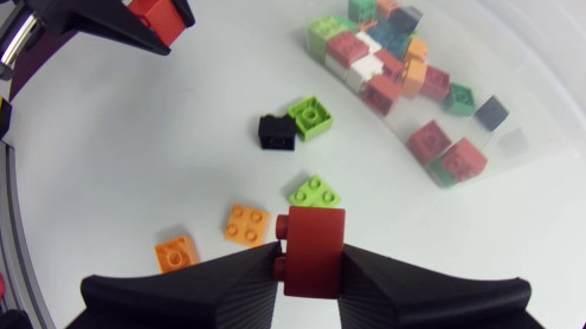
Judging by the image, how wide do you think the orange brick at (248, 219) is?
3.2cm
Depth reading at the studs-up green brick at (314, 194)?
22.0cm
